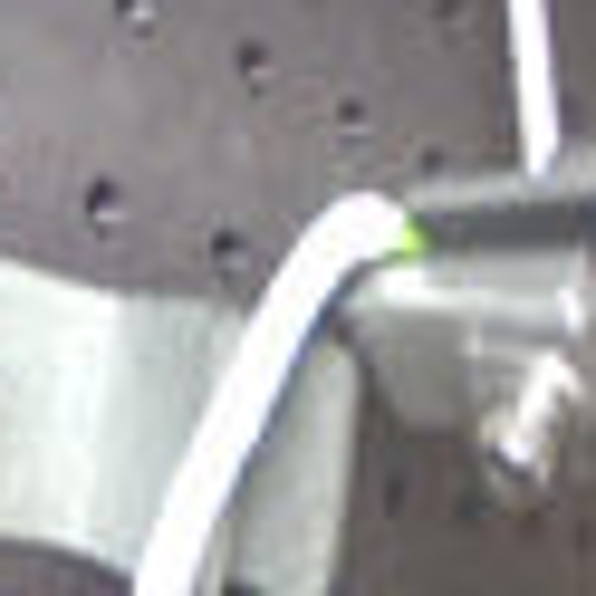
measured depth of pixel (514, 110)	8 inches.
pixel (91, 254) camera depth	6 inches.
camera-to-pixel (206, 581) distance	5 inches.
camera-to-fixture located at (43, 398) distance	5 inches.
pixel (245, 360) z-depth	5 inches.
nearer of pixel (264, 33) and pixel (129, 322)	Pixel (129, 322).
viewer distance to pixel (149, 4)	6 inches.
pixel (206, 581) to pixel (514, 110) dist	5 inches.
